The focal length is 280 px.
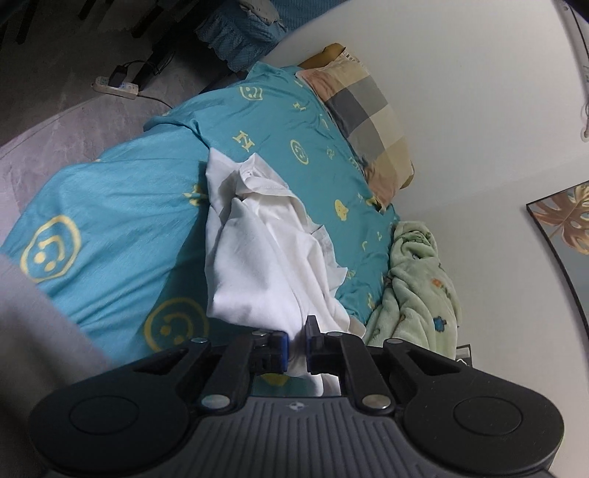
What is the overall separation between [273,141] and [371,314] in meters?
0.57

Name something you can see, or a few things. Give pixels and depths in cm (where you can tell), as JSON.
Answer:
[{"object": "checked pillow", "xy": [368, 118], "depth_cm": 111.7}, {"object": "crumpled white garment", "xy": [272, 257]}, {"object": "pale green fleece blanket", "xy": [416, 287], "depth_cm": 82.3}, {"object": "teal bedspread", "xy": [110, 206], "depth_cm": 26.0}, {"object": "power strip", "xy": [118, 86], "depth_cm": 67.1}]

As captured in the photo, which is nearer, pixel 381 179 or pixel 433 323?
pixel 433 323

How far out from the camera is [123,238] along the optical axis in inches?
10.24

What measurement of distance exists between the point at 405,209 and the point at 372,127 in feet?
2.52

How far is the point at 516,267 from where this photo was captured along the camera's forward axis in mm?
998

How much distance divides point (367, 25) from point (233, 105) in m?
1.11

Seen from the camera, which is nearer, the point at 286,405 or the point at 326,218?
the point at 286,405

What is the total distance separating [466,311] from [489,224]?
1.894 feet

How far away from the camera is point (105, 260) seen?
23.8 cm

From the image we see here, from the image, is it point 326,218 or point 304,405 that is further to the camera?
point 326,218

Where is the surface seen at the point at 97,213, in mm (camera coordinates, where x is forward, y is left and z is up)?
(242, 219, 47)

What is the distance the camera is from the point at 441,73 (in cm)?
108.1

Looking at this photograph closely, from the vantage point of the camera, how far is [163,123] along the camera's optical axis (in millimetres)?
412

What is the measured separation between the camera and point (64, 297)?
19.2cm

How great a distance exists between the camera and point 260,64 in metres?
0.75

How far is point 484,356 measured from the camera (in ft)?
2.82

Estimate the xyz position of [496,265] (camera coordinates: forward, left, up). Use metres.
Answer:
(1.086, -0.981, -0.043)
